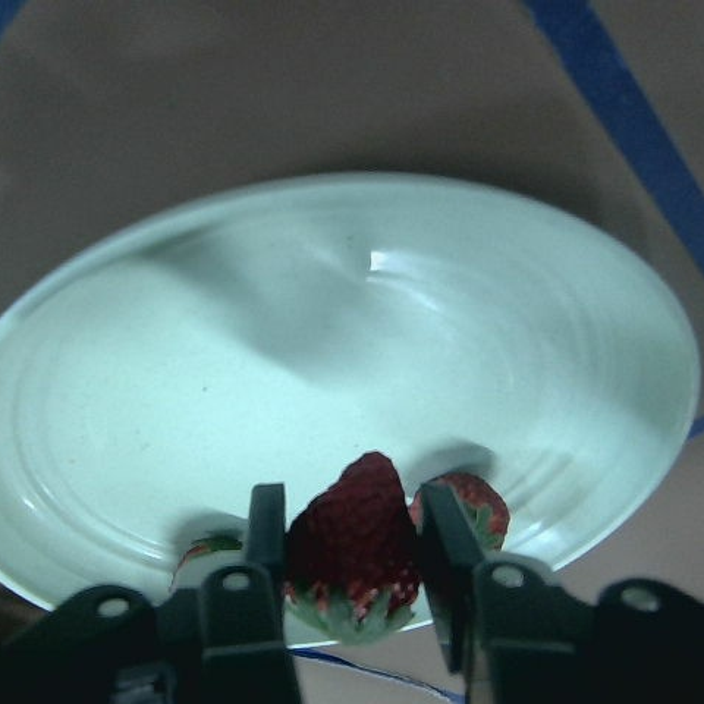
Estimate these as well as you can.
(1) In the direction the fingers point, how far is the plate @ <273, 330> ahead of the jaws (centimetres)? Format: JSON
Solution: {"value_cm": 1.4}
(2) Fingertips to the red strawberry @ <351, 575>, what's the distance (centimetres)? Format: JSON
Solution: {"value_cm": 2.8}
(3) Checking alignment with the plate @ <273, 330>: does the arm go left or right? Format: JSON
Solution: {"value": "left"}
